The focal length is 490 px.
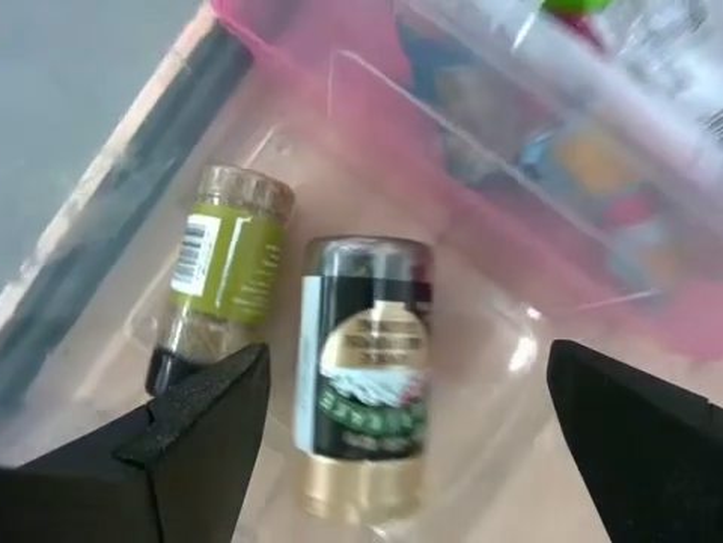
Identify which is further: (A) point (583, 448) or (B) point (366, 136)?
(B) point (366, 136)

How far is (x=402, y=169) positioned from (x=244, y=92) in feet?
0.31

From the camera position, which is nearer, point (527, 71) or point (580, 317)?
point (527, 71)

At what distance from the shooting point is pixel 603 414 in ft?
0.28

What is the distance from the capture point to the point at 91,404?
0.835ft

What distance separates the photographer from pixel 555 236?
0.25 metres

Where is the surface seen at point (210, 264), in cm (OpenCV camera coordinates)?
(-6.4, -0.3, 20.8)

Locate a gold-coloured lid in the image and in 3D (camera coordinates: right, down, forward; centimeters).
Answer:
[362,489], at (0.0, 8.4, 18.6)

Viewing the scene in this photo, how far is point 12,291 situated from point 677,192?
0.32m

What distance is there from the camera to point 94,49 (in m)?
0.27

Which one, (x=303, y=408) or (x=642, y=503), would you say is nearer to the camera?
(x=642, y=503)

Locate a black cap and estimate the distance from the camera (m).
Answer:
(166, 370), 0.209 m

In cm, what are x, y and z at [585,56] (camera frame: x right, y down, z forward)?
(6.8, -6.5, 14.7)

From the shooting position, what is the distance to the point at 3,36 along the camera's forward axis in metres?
0.27

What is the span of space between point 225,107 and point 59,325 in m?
0.14

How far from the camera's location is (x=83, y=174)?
0.26 metres

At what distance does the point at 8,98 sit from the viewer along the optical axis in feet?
0.88

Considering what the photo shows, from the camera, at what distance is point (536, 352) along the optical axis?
245mm

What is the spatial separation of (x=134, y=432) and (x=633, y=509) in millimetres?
78
